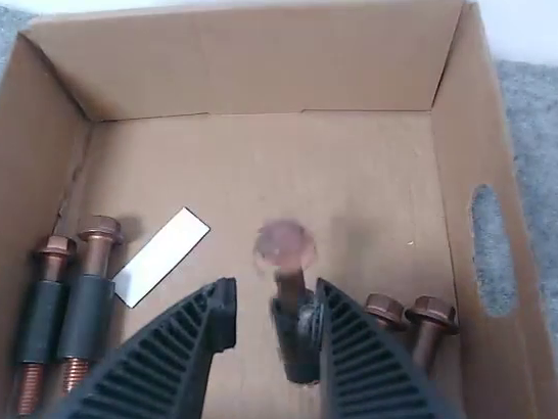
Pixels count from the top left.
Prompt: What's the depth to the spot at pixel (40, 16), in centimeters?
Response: 20.7 centimeters from the camera.

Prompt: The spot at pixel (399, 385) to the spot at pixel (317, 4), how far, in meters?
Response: approx 0.155 meters

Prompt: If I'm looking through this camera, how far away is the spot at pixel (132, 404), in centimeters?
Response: Close to 8.5 centimeters.

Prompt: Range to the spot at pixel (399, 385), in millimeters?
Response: Depth: 88 millimeters.

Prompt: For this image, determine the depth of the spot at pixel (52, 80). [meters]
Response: Maybe 0.219 meters.

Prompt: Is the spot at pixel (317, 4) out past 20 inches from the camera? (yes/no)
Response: no

